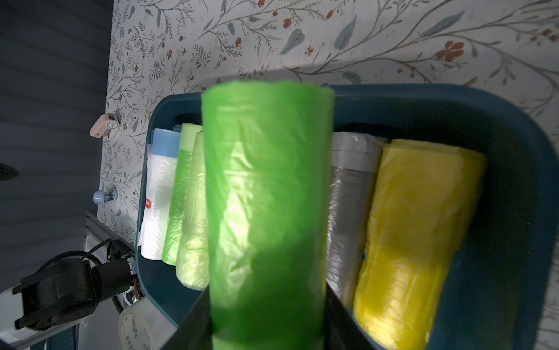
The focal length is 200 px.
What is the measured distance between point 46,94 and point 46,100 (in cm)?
1.2

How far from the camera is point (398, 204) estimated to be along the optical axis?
0.135m

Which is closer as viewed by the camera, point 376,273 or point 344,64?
point 376,273

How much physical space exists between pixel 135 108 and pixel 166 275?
344 millimetres

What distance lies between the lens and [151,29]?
0.406m

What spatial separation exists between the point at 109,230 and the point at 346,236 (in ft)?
1.937

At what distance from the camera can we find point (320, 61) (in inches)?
8.40

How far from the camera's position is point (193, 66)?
330mm

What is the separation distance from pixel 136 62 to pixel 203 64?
0.766ft

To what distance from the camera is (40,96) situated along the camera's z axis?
19.13 inches

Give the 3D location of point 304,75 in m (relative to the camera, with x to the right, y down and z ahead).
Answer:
(0.038, -0.101, 0.223)

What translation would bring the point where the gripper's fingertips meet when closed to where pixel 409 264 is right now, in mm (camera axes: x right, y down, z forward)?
(91, 7, 34)

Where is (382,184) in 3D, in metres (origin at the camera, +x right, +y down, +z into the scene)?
(0.082, 0.009, 0.145)

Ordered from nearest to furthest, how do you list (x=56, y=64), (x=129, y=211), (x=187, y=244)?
1. (x=187, y=244)
2. (x=129, y=211)
3. (x=56, y=64)

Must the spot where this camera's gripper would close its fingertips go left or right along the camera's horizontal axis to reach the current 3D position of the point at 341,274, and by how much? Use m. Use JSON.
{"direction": "right", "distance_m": 0.057}

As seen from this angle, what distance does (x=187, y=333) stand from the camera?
2.38 inches

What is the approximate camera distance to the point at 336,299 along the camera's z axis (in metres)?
0.074

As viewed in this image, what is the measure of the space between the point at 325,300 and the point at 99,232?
683mm

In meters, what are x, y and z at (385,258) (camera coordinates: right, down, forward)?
(0.081, 0.057, 0.138)

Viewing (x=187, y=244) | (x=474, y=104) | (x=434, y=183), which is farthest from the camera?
(x=187, y=244)

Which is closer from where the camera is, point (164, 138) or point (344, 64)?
point (344, 64)

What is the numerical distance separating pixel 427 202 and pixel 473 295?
0.184 feet

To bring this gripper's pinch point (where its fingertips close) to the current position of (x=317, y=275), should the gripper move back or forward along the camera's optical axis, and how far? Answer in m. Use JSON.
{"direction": "back", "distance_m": 0.039}

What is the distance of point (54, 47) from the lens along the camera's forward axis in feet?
1.626

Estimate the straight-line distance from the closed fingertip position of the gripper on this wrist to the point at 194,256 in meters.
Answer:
0.112

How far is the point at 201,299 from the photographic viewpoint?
0.244ft

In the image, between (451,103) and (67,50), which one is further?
(67,50)
